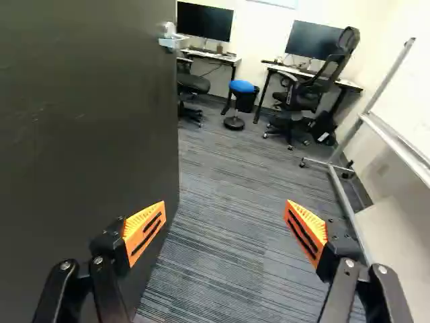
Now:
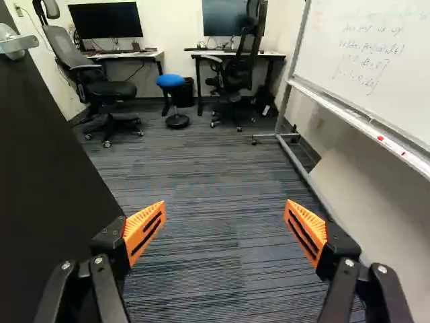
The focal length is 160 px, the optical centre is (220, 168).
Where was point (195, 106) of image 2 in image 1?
[252, 114]
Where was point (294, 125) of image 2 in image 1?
[351, 161]
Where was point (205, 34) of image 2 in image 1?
[286, 51]
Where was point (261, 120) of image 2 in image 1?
[314, 145]
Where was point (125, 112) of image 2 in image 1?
[193, 103]
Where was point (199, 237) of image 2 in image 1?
[229, 232]
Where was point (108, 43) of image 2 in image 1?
[198, 41]
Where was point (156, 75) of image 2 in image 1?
[229, 77]
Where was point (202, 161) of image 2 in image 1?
[247, 166]
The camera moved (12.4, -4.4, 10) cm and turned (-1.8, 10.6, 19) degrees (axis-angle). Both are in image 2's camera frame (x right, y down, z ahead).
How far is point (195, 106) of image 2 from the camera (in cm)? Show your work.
Match in image 1: (252, 114)
Lens distortion: small
Corrected for the turn = (252, 114) rotated by (1.8, -10.6, -19) degrees = (203, 106)
Disparity in x = 203 - 195 = 8 px, too small to triangulate
Depth ~ 274.2 cm
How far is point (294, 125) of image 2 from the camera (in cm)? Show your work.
Match in image 1: (351, 161)
Lens distortion: small
Corrected for the turn = (351, 161) rotated by (1.8, -10.6, -19) degrees = (300, 124)
Disparity in x = 300 - 294 = 6 px, too small to triangulate
Depth ~ 192.2 cm
